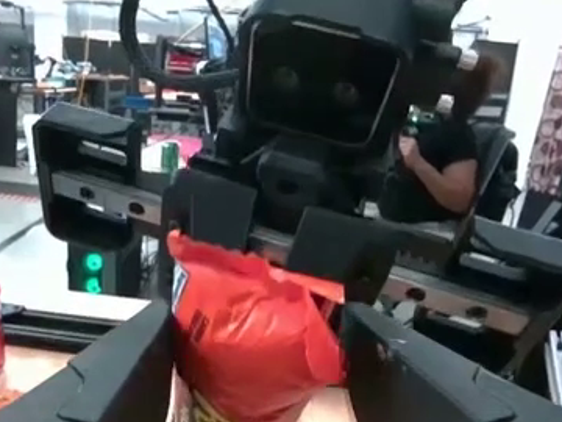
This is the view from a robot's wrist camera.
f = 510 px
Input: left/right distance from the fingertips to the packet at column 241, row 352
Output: 6 mm to the left
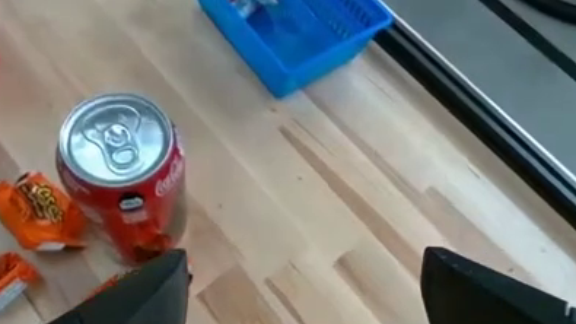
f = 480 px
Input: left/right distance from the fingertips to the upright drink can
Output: 81 mm to the left
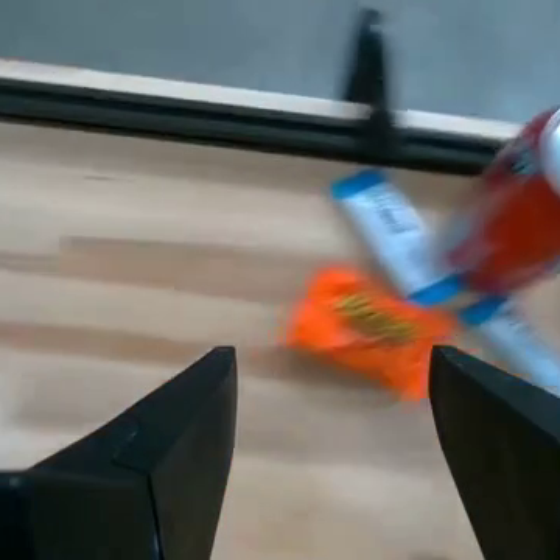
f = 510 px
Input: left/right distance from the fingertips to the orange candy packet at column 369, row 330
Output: 32 mm to the right
